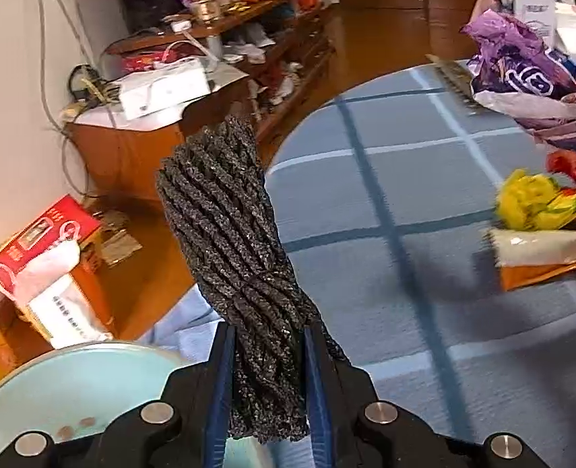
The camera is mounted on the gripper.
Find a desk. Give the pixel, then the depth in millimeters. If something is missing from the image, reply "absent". (401, 301), 226mm
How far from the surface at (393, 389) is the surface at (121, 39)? 1603mm
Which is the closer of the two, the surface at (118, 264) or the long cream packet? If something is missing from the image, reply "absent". the long cream packet
